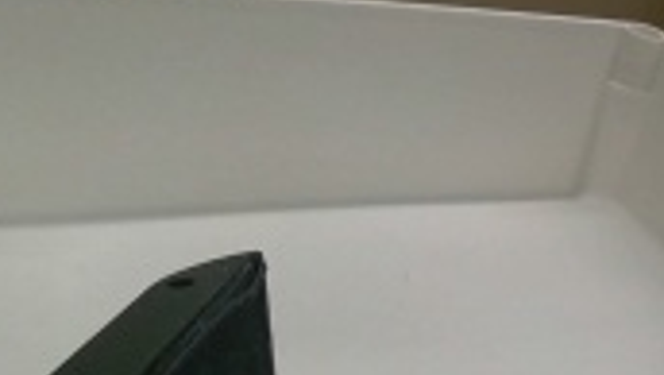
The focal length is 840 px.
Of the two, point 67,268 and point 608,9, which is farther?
point 608,9

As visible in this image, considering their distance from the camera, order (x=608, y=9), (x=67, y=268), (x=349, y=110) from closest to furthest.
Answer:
(x=67, y=268) → (x=349, y=110) → (x=608, y=9)

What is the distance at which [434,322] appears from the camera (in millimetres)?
293

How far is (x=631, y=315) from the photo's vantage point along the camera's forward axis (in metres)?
0.306

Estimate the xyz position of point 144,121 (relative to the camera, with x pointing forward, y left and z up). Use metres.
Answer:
(0.317, 0.062, 0.022)

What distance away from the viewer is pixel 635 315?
1.003 feet

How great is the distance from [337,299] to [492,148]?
0.107 metres

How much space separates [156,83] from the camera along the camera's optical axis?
1.025 feet

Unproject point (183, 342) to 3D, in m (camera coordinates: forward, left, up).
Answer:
(0.084, 0.014, -0.015)

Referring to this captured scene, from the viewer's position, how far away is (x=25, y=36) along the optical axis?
0.295m

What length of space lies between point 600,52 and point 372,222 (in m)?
0.125

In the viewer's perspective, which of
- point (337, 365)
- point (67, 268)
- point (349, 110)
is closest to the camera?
point (337, 365)

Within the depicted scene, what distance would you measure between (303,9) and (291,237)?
83 mm

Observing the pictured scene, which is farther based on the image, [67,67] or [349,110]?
[349,110]

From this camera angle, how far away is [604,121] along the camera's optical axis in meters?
0.370

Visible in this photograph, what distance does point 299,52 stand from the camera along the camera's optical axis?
32.2 centimetres

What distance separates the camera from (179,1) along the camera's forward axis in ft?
0.995

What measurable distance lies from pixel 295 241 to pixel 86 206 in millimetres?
73

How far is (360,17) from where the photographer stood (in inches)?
12.71

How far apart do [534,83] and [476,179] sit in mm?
48

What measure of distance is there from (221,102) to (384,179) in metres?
0.072

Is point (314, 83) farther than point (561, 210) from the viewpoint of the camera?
No

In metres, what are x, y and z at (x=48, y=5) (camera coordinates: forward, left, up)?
(0.293, 0.085, 0.055)
